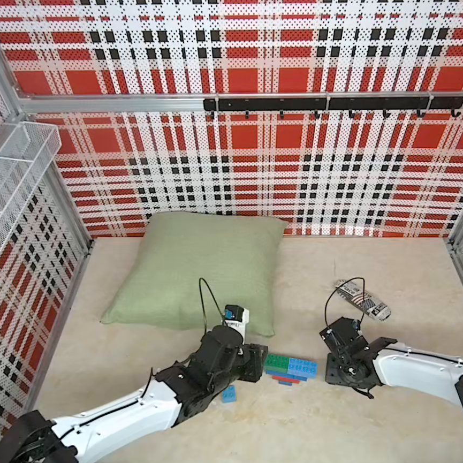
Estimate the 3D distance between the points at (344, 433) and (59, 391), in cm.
67.1
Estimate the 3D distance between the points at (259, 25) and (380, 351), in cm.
69.1
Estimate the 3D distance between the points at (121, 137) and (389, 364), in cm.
83.9
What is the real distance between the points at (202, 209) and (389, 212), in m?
0.585
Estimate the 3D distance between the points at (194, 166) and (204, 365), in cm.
64.2
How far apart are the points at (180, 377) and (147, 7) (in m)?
0.719
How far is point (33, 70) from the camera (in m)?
0.873
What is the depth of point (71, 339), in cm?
102.2
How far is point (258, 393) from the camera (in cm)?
91.8
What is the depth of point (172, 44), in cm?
83.4
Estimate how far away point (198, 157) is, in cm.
106.5
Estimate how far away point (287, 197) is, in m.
1.179
